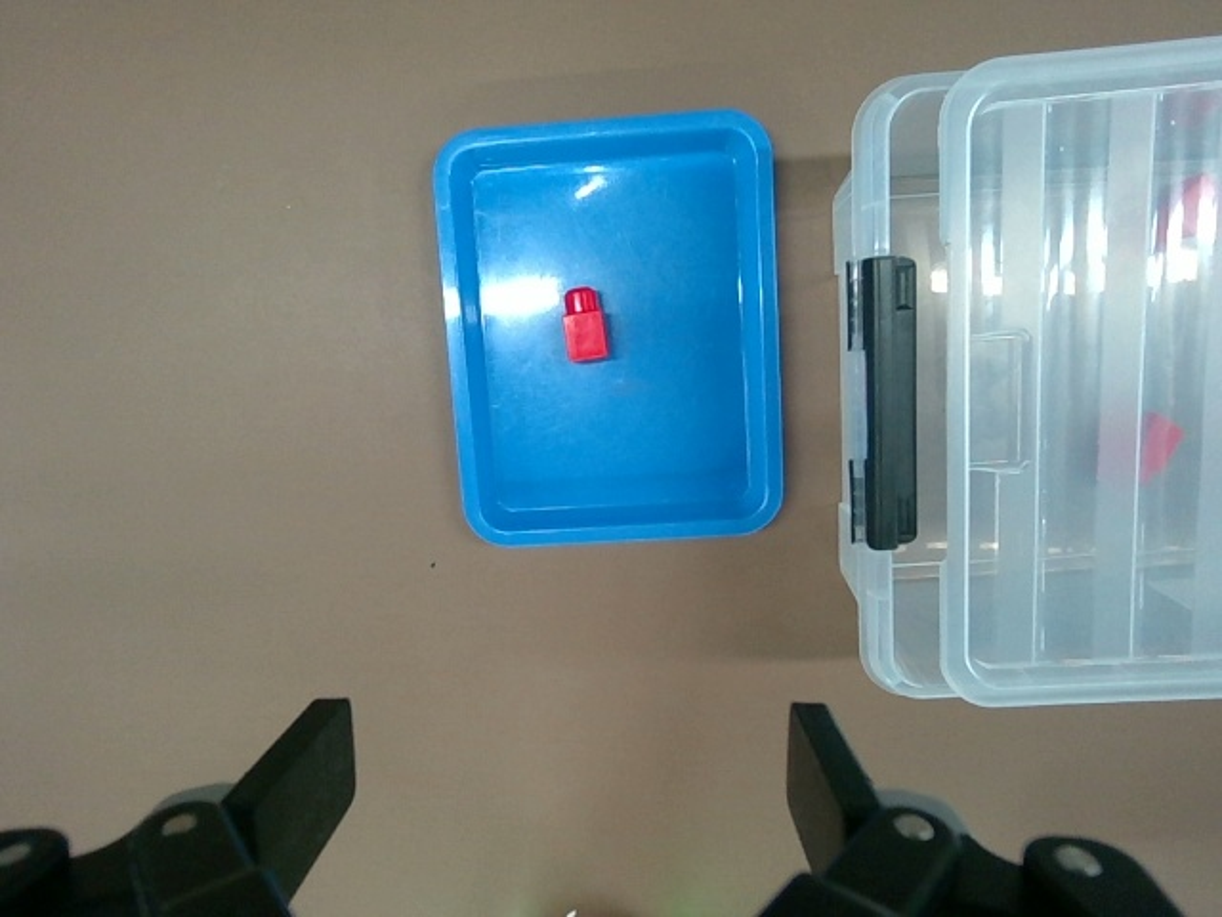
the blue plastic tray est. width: 0.263m
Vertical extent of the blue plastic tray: 0.027m
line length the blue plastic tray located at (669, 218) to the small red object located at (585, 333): 0.118m
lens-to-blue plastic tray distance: 0.603m
